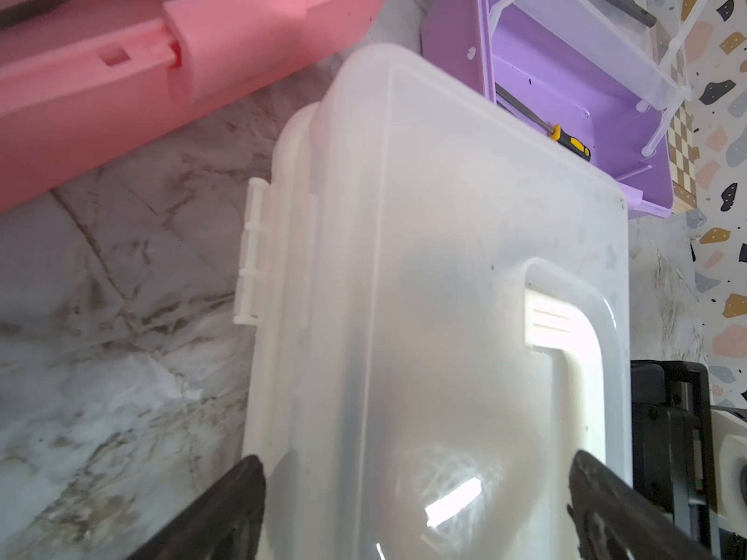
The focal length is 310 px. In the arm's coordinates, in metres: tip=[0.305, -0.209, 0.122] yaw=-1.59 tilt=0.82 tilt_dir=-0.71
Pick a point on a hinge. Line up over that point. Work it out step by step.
Hinge: pixel (253, 252)
Spot straight below the gripper: (397, 457)
Error right in the picture ~ -0.044 m
Error up in the picture ~ 0.063 m
Picture right, in the arm's axes = (cos(yaw), sin(yaw)) = (cos(-1.59), sin(-1.59)) = (-0.019, -1.000)
Picture up, in the arm's axes = (-sin(yaw), cos(yaw)) = (1.000, -0.019)
Move = error right * picture right + error up * picture up = -0.044 * (-0.019, -1.000) + 0.063 * (1.000, -0.019) = (0.064, 0.043) m
Goal = tip + move = (0.305, -0.209) + (0.064, 0.043) = (0.369, -0.166) m
Distance to move = sqrt(0.064**2 + 0.043**2) = 0.077 m
Lined up to begin with (within 0.02 m)? 0.077 >= 0.02, so no
